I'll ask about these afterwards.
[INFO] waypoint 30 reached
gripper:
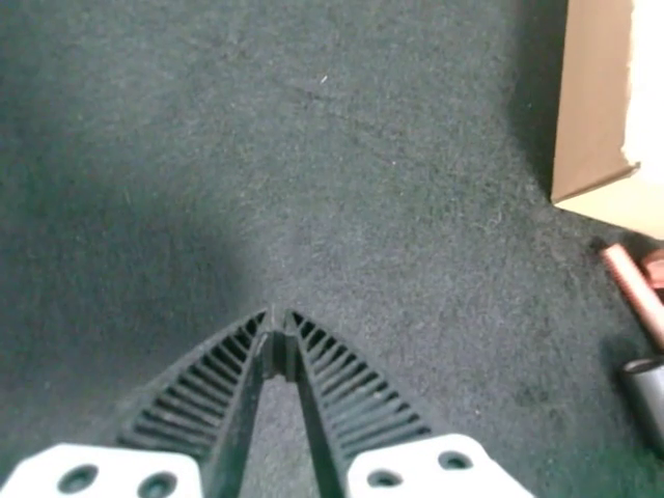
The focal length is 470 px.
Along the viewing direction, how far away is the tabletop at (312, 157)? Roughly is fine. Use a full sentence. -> In this image, the depth of the tabletop at (312, 157) is roughly 16 centimetres.
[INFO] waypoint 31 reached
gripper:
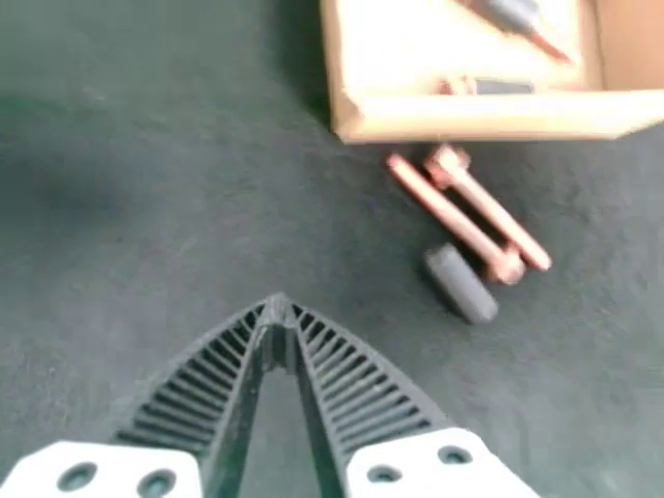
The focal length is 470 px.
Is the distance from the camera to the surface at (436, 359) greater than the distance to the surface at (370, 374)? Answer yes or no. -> yes
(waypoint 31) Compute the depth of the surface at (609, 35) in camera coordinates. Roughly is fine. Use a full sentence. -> Measured from the camera, the surface at (609, 35) is 22 centimetres away.
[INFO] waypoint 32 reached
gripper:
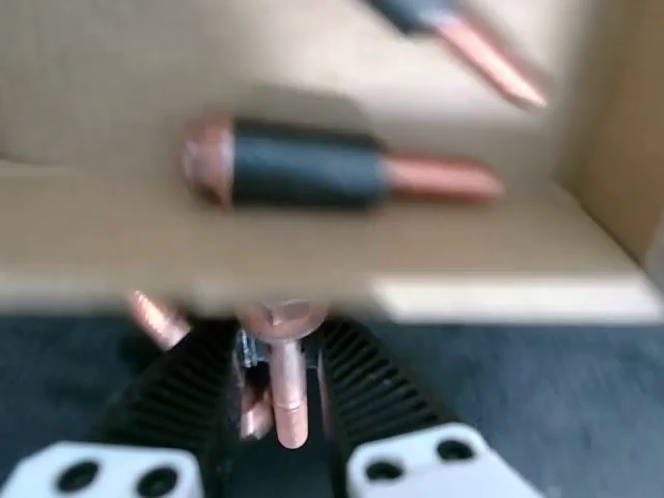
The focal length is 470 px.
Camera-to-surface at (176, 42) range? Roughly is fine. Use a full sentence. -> The surface at (176, 42) appears at a camera distance of 11 centimetres.
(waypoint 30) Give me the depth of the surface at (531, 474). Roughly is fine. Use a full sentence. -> Along the camera's viewing axis, the surface at (531, 474) is 15 centimetres out.
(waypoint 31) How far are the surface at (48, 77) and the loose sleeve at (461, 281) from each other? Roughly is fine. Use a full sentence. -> The Euclidean distance from the surface at (48, 77) to the loose sleeve at (461, 281) measures 19 centimetres.
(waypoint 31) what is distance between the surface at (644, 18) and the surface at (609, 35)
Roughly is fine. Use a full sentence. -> The surface at (609, 35) lies at a distance from the surface at (644, 18) of about 2 centimetres.
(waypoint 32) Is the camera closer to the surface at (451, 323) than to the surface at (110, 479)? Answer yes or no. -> no
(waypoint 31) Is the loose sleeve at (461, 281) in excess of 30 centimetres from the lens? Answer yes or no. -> no
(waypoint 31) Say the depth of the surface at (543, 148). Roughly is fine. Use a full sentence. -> The distance from the camera to the surface at (543, 148) is 22 centimetres.
